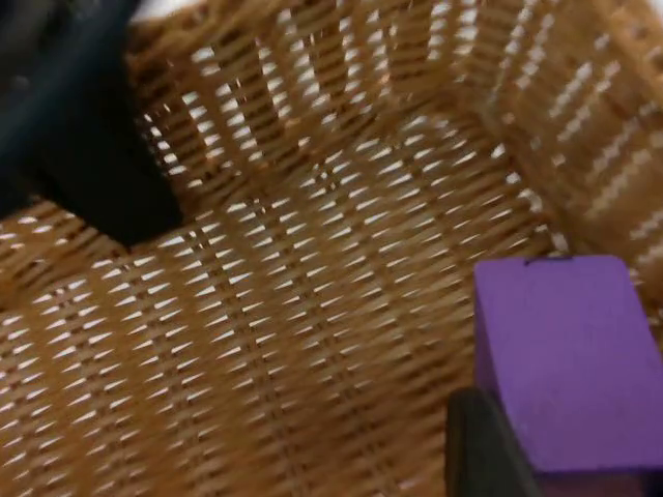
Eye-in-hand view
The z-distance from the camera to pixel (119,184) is 20cm.
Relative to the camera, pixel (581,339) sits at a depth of 11cm.
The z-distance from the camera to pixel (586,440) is 10cm.
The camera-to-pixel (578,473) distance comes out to 10cm.
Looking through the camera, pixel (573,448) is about 10cm away.
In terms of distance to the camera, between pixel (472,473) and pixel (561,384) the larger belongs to pixel (561,384).
